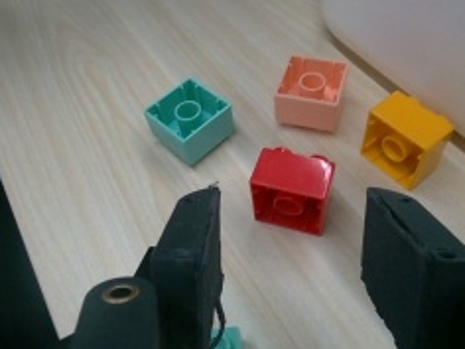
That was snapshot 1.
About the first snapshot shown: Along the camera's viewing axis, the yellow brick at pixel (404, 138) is 7 inches out.
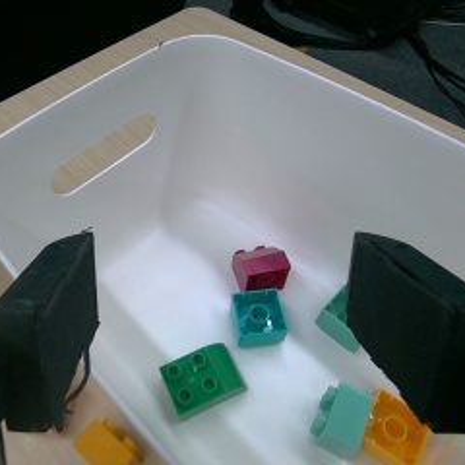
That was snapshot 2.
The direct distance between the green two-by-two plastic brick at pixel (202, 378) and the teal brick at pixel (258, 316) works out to 2 inches.
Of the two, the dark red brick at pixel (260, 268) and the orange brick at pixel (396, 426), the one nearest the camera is the orange brick.
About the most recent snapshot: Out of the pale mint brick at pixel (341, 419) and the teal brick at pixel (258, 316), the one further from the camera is the teal brick.
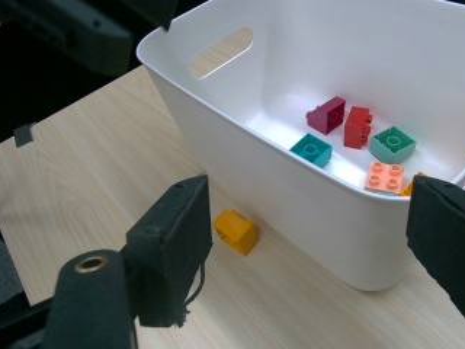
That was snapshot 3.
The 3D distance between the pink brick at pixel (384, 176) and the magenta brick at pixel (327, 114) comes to 4 inches.
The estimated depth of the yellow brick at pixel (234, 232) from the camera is 11 inches.
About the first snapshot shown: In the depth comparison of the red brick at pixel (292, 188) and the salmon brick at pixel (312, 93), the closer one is the red brick.
